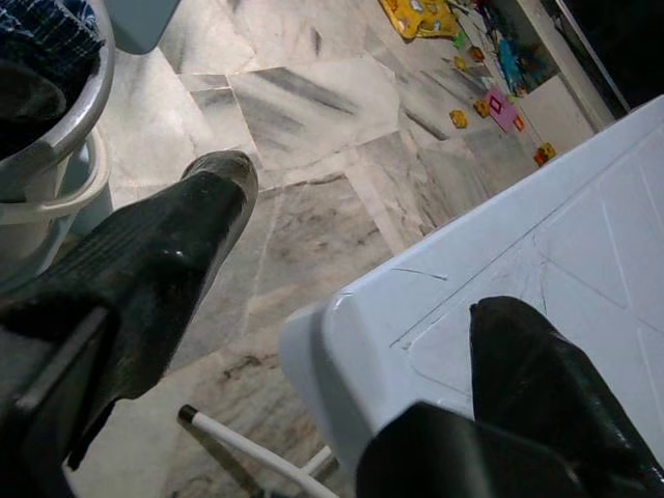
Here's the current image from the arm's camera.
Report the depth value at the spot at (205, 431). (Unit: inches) Around 31 in.
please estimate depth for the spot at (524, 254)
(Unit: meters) Around 0.23 m.
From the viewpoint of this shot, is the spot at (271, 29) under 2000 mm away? Yes.
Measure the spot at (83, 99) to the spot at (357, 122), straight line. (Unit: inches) Around 41 in.
